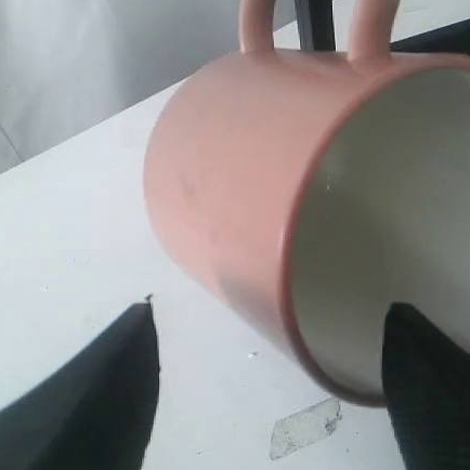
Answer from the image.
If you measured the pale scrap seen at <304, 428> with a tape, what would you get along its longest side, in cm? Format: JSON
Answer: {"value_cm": 4.8}
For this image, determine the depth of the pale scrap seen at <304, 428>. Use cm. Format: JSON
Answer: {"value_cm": 32.9}
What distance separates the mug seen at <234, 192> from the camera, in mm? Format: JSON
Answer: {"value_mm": 116}
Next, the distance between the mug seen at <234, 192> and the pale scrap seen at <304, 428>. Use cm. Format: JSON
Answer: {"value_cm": 25.9}
